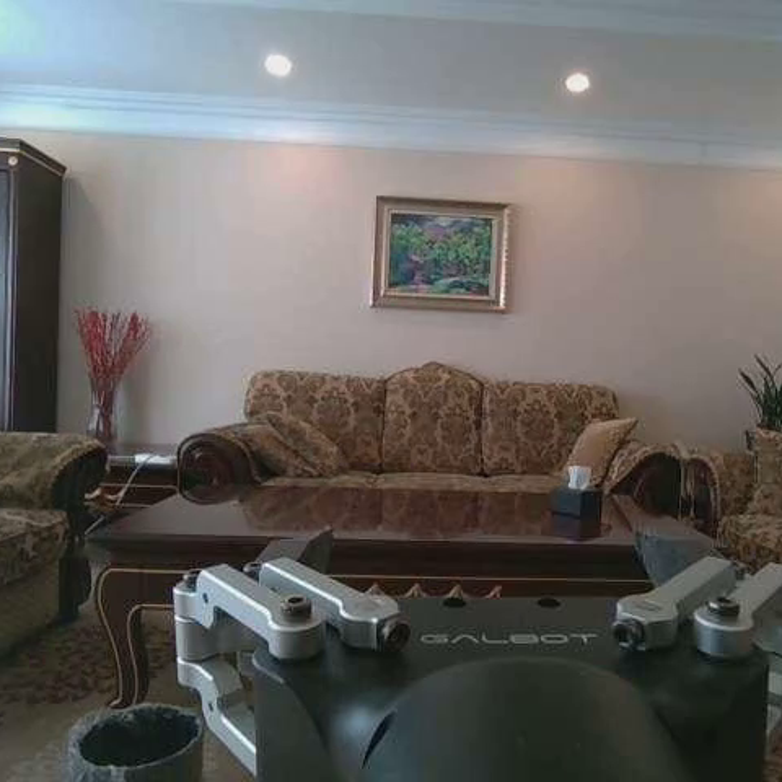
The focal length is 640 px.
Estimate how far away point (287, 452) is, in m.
2.907
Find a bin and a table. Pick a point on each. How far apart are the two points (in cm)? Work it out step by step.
Bin: at (139, 742), depth ≈ 122.3 cm
Table: at (383, 528), depth ≈ 178.2 cm
Difference across the image ≈ 50.9 cm
Depth difference = 178.2 − 122.3 = 55.9 cm
Total distance = √(difference across the image² + depth difference²) = √(50.9² + 55.9²) = 75.6 cm
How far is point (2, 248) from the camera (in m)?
3.197
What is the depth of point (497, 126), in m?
3.743
